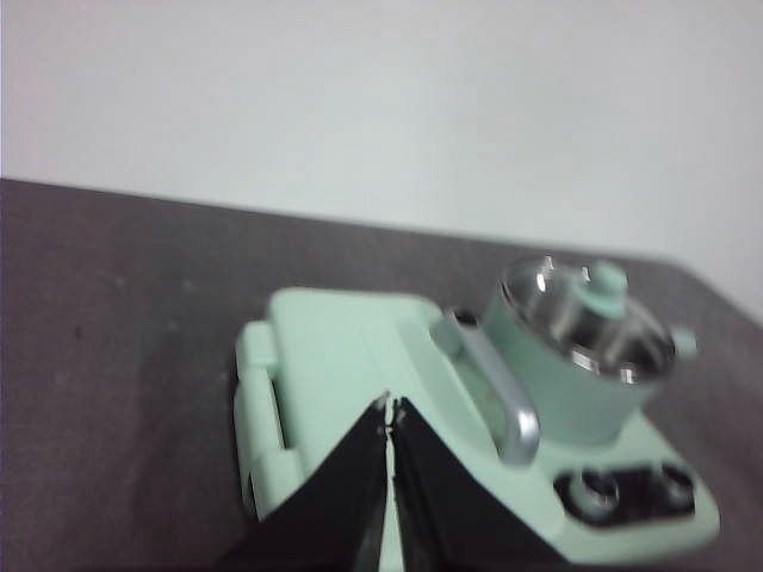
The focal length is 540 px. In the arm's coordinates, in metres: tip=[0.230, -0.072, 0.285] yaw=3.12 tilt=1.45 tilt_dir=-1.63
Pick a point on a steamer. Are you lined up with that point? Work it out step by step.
Steamer: pixel (572, 381)
Going straight down, the gripper lands: below the image
Error right in the image: about 0.181 m
Error up in the image: about 0.239 m
Image right, in the arm's axes = (cos(yaw), sin(yaw)) = (cos(3.12), sin(3.12)) = (-1.000, 0.022)
Image up, in the arm's axes = (-sin(yaw), cos(yaw)) = (-0.022, -1.000)
Move = error right * image right + error up * image up = 0.181 * (-1.000, 0.022) + 0.239 * (-0.022, -1.000) = (-0.186, -0.235) m
Goal = tip + move = (0.230, -0.072) + (-0.186, -0.235) = (0.044, -0.307) m
Length of the move = sqrt((-0.186)^2 + (-0.235)^2) = 0.300 m
Lined up (within 0.02 m)? 0.300 >= 0.02, so no
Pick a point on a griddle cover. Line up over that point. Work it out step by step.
Griddle cover: pixel (340, 358)
Going straight down, the gripper lands: below the image
Error right in the image: about 0.004 m
Error up in the image: about 0.242 m
Image right, in the arm's axes = (cos(yaw), sin(yaw)) = (cos(3.12), sin(3.12)) = (-1.000, 0.022)
Image up, in the arm's axes = (-sin(yaw), cos(yaw)) = (-0.022, -1.000)
Move = error right * image right + error up * image up = 0.004 * (-1.000, 0.022) + 0.242 * (-0.022, -1.000) = (-0.009, -0.242) m
Goal = tip + move = (0.230, -0.072) + (-0.009, -0.242) = (0.221, -0.314) m
Length of the move = sqrt((-0.009)^2 + (-0.242)^2) = 0.242 m
Already lined up (within 0.02 m)? 0.242 >= 0.02, so no
